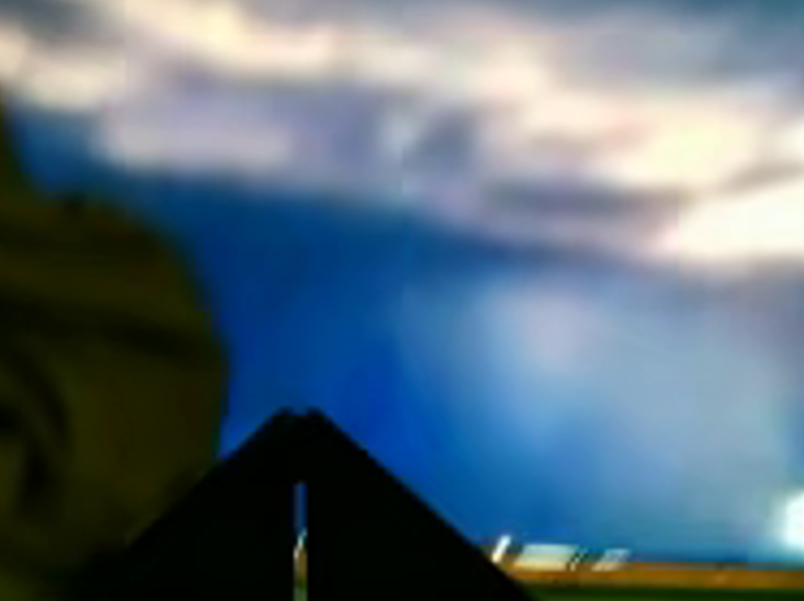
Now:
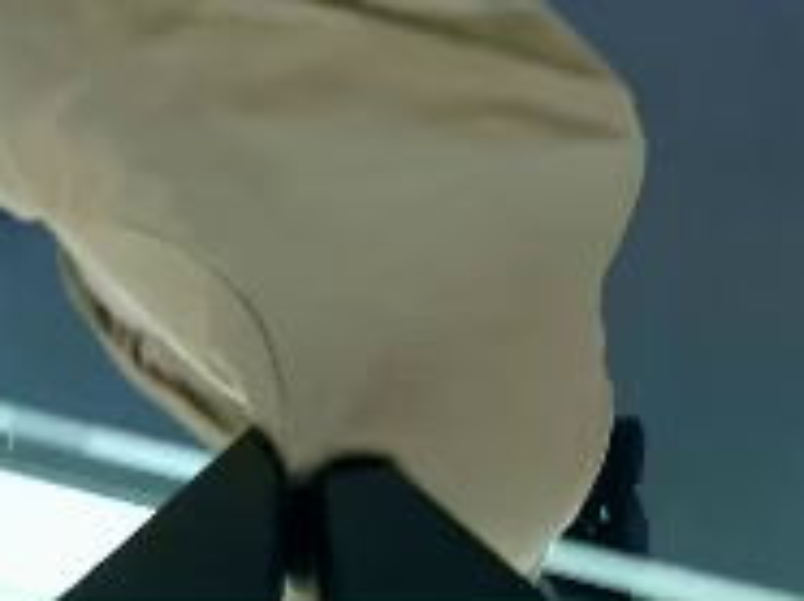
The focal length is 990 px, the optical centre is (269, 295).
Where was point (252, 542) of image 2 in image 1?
on the gripper
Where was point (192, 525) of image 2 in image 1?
on the gripper
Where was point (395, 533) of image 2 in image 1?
on the gripper
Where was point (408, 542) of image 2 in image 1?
on the gripper
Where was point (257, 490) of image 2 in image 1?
on the gripper
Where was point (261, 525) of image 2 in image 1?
on the gripper
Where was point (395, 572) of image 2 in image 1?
on the gripper
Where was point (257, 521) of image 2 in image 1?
on the gripper
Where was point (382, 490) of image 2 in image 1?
on the gripper
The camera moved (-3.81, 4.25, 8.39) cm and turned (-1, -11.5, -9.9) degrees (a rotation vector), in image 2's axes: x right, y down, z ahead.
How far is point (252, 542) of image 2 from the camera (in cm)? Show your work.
In image 1: it moves with the camera, so can't triangulate
Estimated depth ≈ 11.8 cm
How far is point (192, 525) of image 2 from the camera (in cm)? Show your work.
In image 1: it moves with the camera, so can't triangulate
Estimated depth ≈ 12.0 cm
